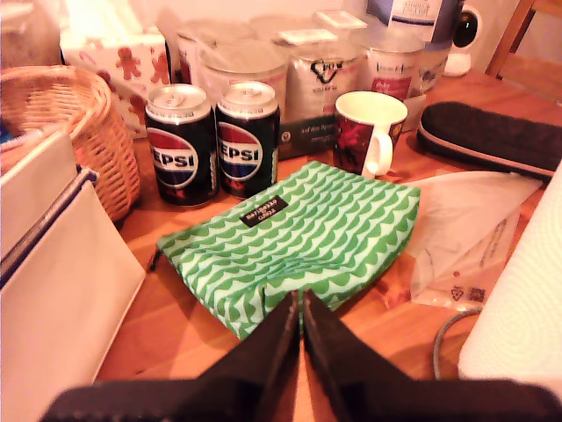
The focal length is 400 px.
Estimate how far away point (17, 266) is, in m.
0.217
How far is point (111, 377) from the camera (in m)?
0.285
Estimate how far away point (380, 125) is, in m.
0.437
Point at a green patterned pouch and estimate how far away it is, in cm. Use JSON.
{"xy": [294, 243], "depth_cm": 37.1}
